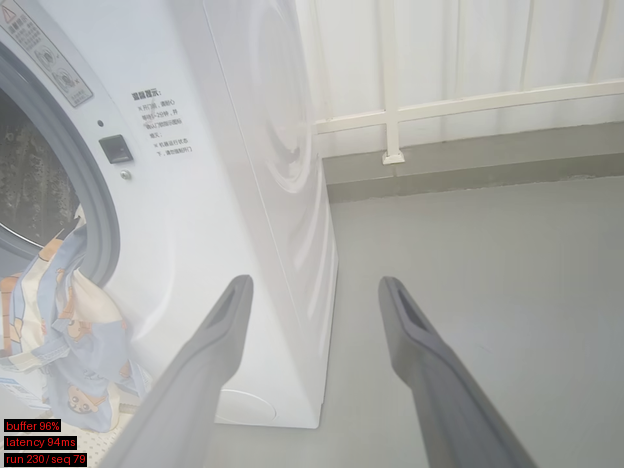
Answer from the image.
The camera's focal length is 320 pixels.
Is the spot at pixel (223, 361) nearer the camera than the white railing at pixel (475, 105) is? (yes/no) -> yes
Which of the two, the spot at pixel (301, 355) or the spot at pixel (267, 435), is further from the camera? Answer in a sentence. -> Out of the spot at pixel (301, 355) and the spot at pixel (267, 435), the one further from the camera is the spot at pixel (267, 435).
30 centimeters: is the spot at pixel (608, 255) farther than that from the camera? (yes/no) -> yes
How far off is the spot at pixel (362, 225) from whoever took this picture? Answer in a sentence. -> The depth of the spot at pixel (362, 225) is 99.1 centimeters.
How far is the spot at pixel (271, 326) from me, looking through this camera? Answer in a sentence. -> The z-distance from the camera to the spot at pixel (271, 326) is 33.7 centimeters.
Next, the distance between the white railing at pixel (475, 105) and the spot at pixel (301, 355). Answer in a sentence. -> Measured in 3D, the distance from the white railing at pixel (475, 105) to the spot at pixel (301, 355) is 99.8 centimeters.
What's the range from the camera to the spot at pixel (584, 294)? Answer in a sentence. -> The spot at pixel (584, 294) sits 60.2 centimeters from the camera.
